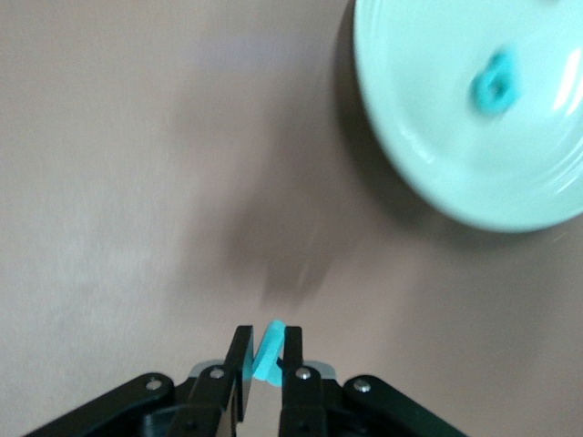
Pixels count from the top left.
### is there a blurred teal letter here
Yep

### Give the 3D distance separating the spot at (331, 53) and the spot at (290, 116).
Just about 0.040 m.

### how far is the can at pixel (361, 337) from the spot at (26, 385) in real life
I can't spot any can.

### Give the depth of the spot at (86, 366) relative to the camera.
It's about 0.191 m away.

